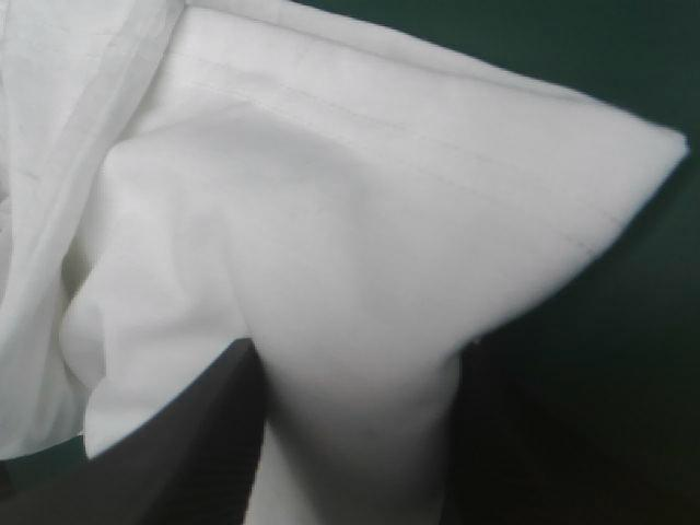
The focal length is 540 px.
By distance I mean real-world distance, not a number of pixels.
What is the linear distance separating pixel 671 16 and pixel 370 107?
56 mm

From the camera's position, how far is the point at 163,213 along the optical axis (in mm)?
131

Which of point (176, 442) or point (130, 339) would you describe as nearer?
point (176, 442)

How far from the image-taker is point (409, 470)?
0.108 meters

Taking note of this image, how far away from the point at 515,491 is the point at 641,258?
43 millimetres

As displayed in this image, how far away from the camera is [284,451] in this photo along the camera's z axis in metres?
0.118

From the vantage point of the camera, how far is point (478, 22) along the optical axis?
0.355 ft

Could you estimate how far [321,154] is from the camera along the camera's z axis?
0.387ft

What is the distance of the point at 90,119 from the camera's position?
148mm

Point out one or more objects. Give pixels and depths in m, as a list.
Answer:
- T-shirt (328, 219): 0.110 m

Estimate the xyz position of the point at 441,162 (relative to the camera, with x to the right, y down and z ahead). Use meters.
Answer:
(0.018, -0.015, 0.107)

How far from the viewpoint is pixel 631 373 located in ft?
0.313

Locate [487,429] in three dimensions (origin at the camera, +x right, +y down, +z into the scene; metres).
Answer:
(0.023, 0.033, 0.092)

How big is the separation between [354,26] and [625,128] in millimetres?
66

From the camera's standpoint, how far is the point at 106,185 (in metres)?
0.143

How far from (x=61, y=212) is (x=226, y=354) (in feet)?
0.239
